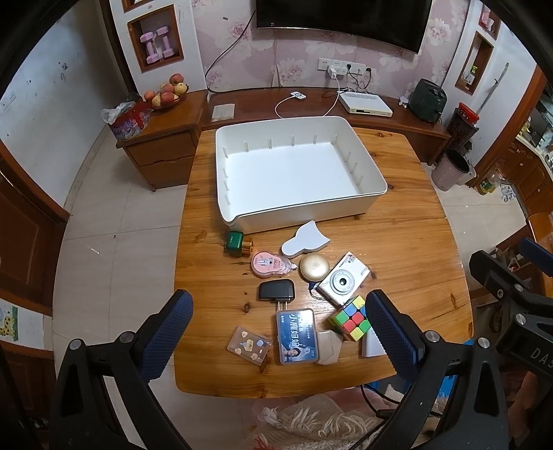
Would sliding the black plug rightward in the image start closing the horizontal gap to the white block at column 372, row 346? Yes.
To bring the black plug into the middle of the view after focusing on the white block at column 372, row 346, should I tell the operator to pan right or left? Left.
